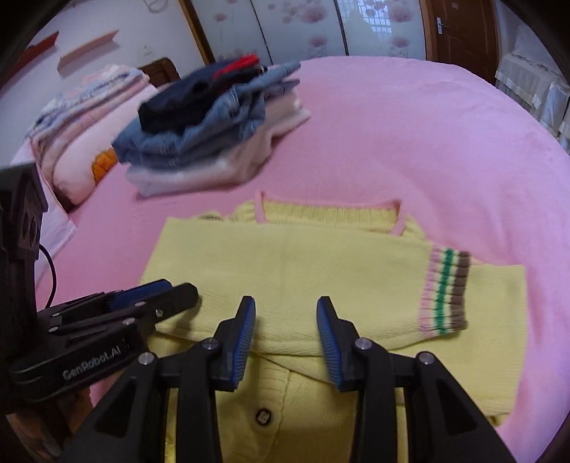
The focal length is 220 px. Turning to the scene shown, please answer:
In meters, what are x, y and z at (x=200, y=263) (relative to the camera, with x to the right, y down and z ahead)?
(-0.076, 0.016, 0.183)

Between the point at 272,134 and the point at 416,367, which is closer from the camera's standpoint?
the point at 416,367

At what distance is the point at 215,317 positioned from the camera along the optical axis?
150mm

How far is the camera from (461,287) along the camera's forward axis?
0.12m

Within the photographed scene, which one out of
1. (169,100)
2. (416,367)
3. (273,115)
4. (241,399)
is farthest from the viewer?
(273,115)

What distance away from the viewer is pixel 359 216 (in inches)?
7.01

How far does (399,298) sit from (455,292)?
0.145 feet

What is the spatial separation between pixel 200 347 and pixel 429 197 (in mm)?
228

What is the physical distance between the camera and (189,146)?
239 millimetres

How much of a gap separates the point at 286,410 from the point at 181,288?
108 millimetres

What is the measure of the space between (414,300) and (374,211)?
0.08 m

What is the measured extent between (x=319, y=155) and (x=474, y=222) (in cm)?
20.4

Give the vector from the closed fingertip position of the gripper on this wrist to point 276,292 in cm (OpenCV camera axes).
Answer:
(-0.8, -0.3, 2.4)

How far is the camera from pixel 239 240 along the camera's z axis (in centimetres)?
18.7

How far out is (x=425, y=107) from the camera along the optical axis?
1.002 feet

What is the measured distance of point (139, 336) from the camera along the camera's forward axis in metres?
0.08

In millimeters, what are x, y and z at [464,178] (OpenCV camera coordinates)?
(210, -79, 186)

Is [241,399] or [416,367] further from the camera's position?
[241,399]

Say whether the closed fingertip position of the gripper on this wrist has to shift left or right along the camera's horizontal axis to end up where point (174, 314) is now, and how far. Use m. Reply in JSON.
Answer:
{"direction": "left", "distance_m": 0.076}

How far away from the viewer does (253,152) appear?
0.887 ft

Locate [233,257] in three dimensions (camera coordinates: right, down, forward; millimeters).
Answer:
(-44, 10, 179)

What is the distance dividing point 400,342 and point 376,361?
63 mm

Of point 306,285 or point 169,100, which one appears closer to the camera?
point 306,285

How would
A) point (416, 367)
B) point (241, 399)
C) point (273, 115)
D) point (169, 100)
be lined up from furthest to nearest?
point (273, 115), point (169, 100), point (241, 399), point (416, 367)

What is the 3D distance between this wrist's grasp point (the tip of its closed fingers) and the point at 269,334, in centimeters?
2.6

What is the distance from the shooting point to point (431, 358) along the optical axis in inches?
2.48

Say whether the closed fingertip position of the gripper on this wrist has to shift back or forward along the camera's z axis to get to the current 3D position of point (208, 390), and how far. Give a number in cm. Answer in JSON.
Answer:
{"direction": "back", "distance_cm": 7.6}
